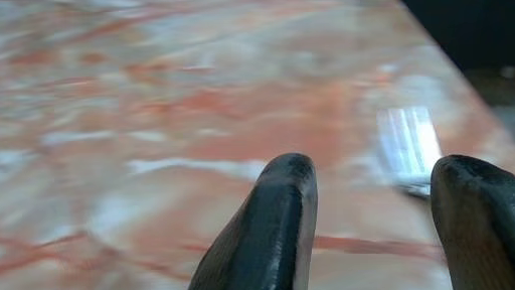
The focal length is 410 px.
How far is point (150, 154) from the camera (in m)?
0.212
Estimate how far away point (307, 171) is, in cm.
8.9
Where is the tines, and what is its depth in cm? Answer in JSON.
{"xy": [411, 144], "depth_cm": 20.5}
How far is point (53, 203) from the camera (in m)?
0.185
